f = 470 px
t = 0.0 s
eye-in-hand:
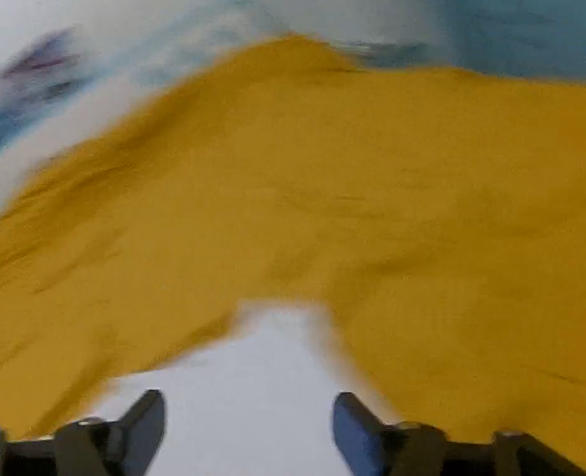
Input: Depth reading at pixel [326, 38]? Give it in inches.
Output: 83.5 inches
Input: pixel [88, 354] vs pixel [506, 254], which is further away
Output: pixel [88, 354]
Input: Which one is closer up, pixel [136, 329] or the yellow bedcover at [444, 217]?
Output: the yellow bedcover at [444, 217]
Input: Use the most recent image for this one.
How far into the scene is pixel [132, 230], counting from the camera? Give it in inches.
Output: 44.0 inches
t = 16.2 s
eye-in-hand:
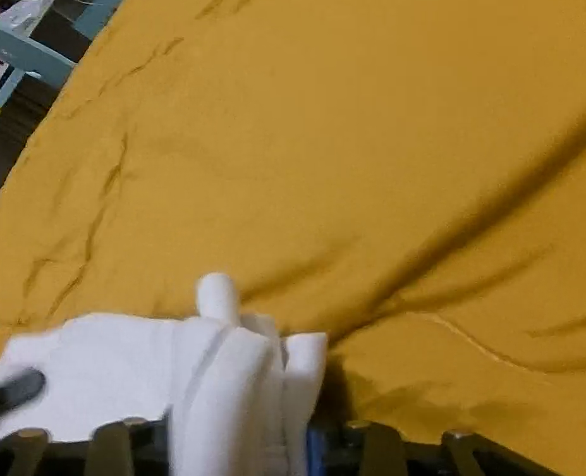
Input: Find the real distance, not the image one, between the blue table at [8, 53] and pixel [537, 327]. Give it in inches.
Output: 50.7 inches
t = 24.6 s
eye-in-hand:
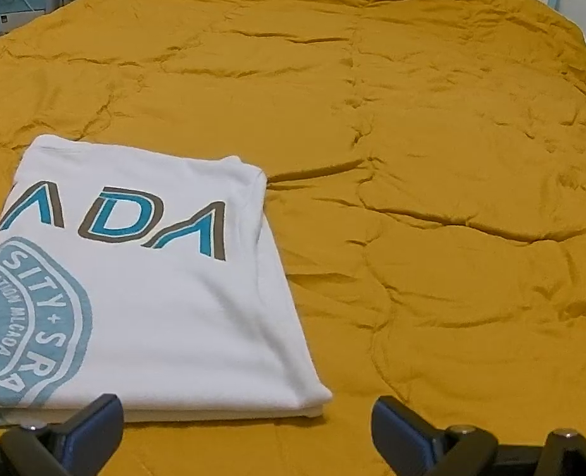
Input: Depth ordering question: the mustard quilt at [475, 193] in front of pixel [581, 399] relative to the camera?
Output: no
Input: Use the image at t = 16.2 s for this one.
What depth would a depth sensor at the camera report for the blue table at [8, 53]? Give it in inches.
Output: 39.4 inches
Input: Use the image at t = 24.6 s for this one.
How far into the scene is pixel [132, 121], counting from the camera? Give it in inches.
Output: 23.7 inches
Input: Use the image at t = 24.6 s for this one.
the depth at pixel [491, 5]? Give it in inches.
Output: 60.0 inches
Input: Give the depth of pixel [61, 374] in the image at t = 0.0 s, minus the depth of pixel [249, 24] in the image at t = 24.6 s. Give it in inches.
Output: -18.1 inches
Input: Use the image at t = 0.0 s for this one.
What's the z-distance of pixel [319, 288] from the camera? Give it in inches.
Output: 19.2 inches
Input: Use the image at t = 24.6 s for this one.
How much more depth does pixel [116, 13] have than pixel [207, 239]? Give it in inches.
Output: 27.7 inches
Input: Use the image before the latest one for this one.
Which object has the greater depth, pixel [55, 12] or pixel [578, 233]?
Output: pixel [55, 12]
